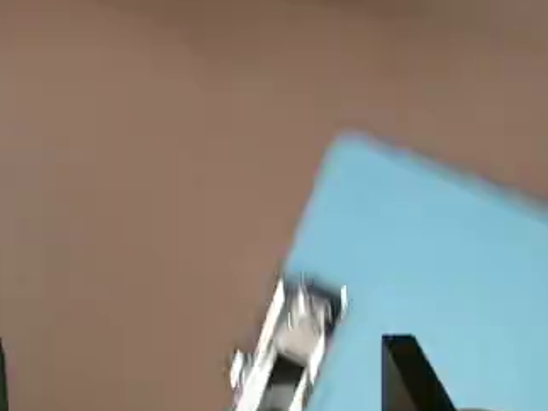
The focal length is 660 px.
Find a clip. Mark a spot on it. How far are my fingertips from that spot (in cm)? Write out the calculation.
Where the fingertips would meet: pixel (198, 342), depth ≈ 15.6 cm
Clip: pixel (274, 381), depth ≈ 28.0 cm
Forward = object depth - fingertip depth = 28.0 - 15.6 = 12.4 cm
Right of the fingertips ≈ 2.5 cm
Down from the fingertips ≈ 6.0 cm
Total distance = sqrt(forward^2 + right^2 + down^2) = sqrt(12.4^2 + 2.5^2 + 6.0^2) = 14.0 cm
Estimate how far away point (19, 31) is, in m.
0.314
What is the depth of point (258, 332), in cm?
28.4
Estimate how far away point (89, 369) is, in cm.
30.3
